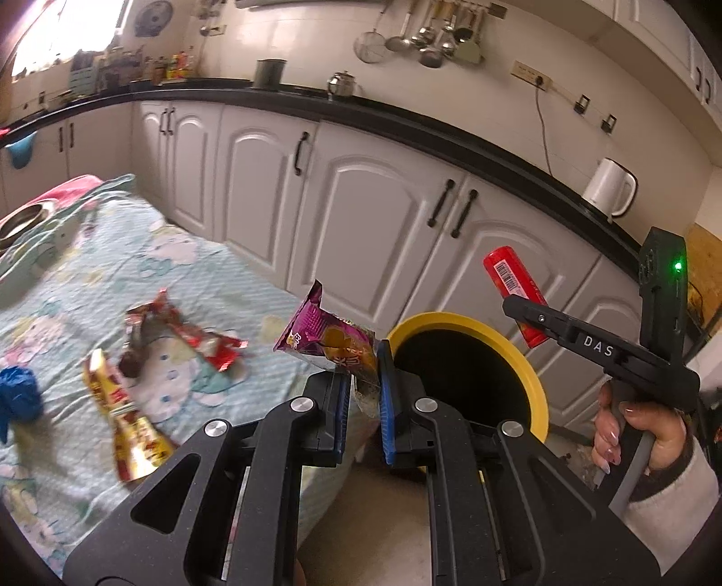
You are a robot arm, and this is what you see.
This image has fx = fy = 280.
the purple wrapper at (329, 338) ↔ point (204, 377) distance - 16.3cm.
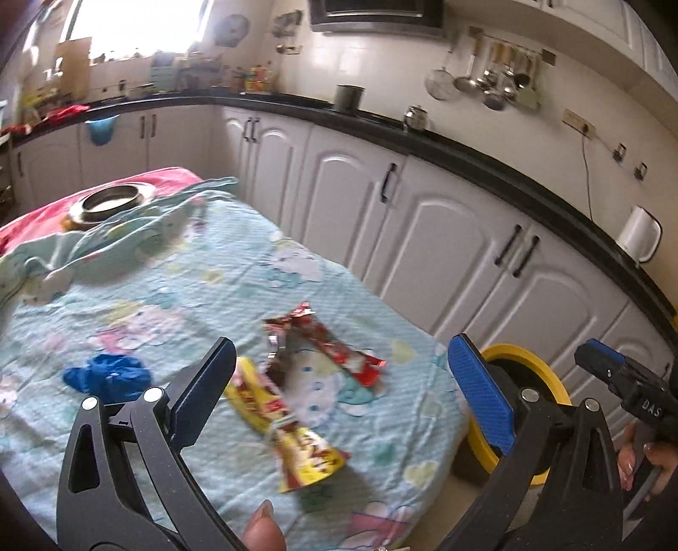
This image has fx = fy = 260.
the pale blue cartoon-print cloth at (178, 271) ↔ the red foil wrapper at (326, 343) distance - 20.3cm.
